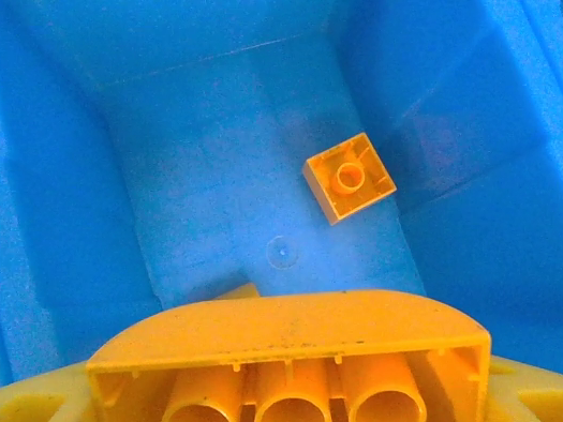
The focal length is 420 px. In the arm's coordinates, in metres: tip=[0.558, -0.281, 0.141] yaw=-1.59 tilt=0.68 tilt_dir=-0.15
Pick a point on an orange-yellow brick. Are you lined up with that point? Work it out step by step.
Orange-yellow brick: pixel (287, 370)
Where the gripper would land, going straight down: (293, 373)
Gap right in the picture: about -0.003 m
Gap up in the picture: about 0.004 m
Picture right, in the arm's axes = (cos(yaw), sin(yaw)) = (cos(-1.59), sin(-1.59)) = (-0.019, -1.000)
Picture up, in the arm's axes = (-sin(yaw), cos(yaw)) = (1.000, -0.019)
Move = gap right * picture right + gap up * picture up = -0.003 * (-0.019, -1.000) + 0.004 * (1.000, -0.019) = (0.004, 0.003) m
Target = tip + move = (0.558, -0.281) + (0.004, 0.003) = (0.562, -0.278) m
Distance to move = sqrt(0.004^2 + 0.003^2) = 0.005 m
Lined up (within 0.02 m)? 0.005 < 0.02, so yes
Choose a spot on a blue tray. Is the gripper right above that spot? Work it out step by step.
Blue tray: pixel (46, 171)
Where the gripper would land, going straight down: (293, 373)
Gap right in the picture: about -0.067 m
Gap up in the picture: about 0.052 m
Picture right, in the arm's axes = (cos(yaw), sin(yaw)) = (cos(-1.59), sin(-1.59)) = (-0.019, -1.000)
Picture up, in the arm's axes = (-sin(yaw), cos(yaw)) = (1.000, -0.019)
Move = gap right * picture right + gap up * picture up = -0.067 * (-0.019, -1.000) + 0.052 * (1.000, -0.019) = (0.053, 0.066) m
Target = tip + move = (0.558, -0.281) + (0.053, 0.066) = (0.611, -0.215) m
Distance to move = sqrt(0.053^2 + 0.066^2) = 0.085 m
Lined up (within 0.02 m)? 0.085 >= 0.02, so no
